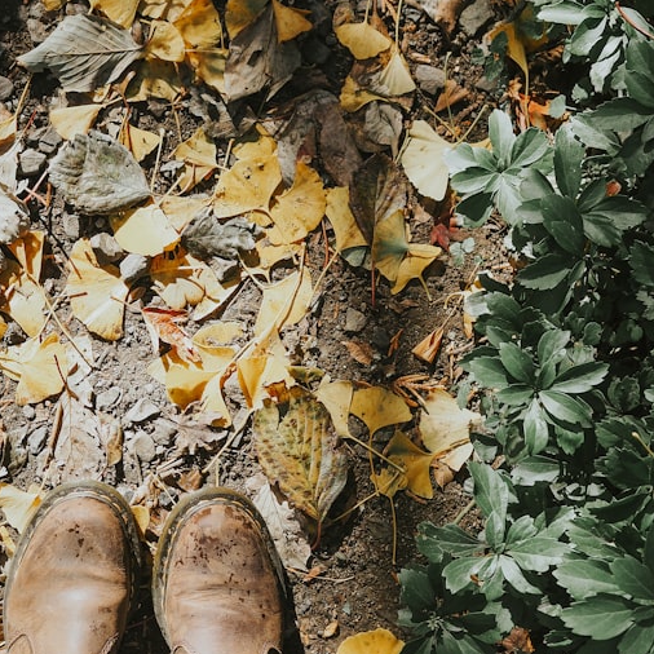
The yellow ginkgo leaf at [96, 292] and the boot sole at [160, 590] are 10.2 inches apart.
Measured point to point, the fallen leaf at [301, 454] and the brown leather boot at [219, 633] are 6.4 inches apart.
Measured from the camera, the yellow ginkgo leaf at [96, 292] is 36.7 inches away.
The range from the camera to the fallen leaf at [301, 454] is 36.0 inches.
